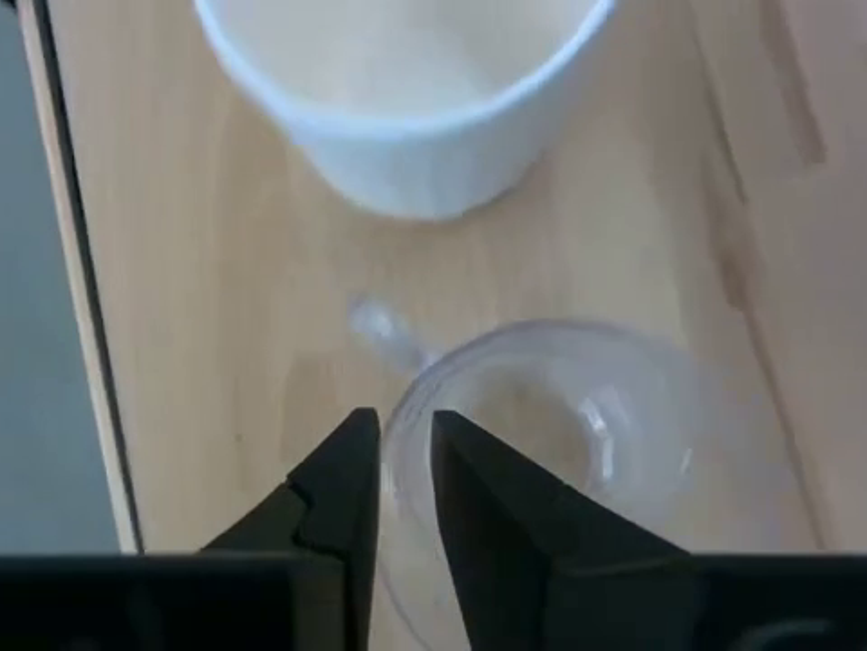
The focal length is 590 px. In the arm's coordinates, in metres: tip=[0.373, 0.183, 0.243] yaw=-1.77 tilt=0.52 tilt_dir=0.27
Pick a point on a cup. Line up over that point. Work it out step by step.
Cup: pixel (416, 89)
Going straight down, the gripper lands at: (449, 417)
Offset right in the picture ≈ -0.008 m
Offset up in the picture ≈ 0.111 m
Picture right, in the arm's axes = (cos(yaw), sin(yaw)) = (cos(-1.77), sin(-1.77)) = (-0.198, -0.980)
Picture up, in the arm's axes = (-sin(yaw), cos(yaw)) = (0.980, -0.198)
Move = offset right × picture right + offset up × picture up = -0.008 × (-0.198, -0.980) + 0.111 × (0.980, -0.198) = (0.110, -0.014) m
New position = tip + move = (0.373, 0.183) + (0.110, -0.014) = (0.483, 0.169) m
Length of the move = √(0.110² + (-0.014)²) = 0.111 m
Already lined up (within 0.02 m)? 0.111 ≥ 0.02, so no
